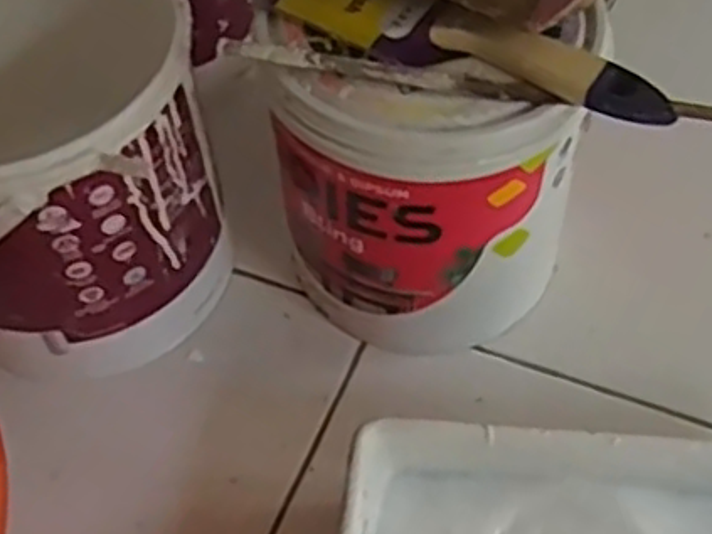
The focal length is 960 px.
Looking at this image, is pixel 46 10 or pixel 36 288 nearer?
pixel 36 288

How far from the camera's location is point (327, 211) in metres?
0.50

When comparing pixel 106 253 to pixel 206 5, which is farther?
pixel 206 5

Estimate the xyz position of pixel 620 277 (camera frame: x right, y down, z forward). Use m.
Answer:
(0.174, 0.007, 0.622)

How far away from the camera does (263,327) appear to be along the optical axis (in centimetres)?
60.9

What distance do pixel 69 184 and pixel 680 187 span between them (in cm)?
40.3

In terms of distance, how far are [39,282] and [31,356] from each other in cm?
8.8

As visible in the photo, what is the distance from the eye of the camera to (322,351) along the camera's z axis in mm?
600

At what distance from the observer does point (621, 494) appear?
1.654 ft

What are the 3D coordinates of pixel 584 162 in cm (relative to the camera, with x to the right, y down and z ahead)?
(15.9, -7.2, 65.6)

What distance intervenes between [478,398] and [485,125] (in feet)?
0.66

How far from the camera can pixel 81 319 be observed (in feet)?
1.77

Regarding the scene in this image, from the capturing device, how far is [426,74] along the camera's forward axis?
449 millimetres

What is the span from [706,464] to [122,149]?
1.069 feet

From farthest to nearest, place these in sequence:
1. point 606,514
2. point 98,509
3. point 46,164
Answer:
point 98,509, point 606,514, point 46,164

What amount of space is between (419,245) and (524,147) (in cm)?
8.3

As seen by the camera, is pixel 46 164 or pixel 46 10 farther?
pixel 46 10

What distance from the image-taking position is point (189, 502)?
0.55m

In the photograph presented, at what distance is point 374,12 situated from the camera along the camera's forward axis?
0.46 m

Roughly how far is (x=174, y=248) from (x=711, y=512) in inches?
12.58

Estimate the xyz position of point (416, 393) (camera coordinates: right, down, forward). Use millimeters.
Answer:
(37, 76, 583)

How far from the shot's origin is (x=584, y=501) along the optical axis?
0.50 meters

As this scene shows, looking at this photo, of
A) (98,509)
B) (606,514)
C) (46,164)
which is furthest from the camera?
(98,509)
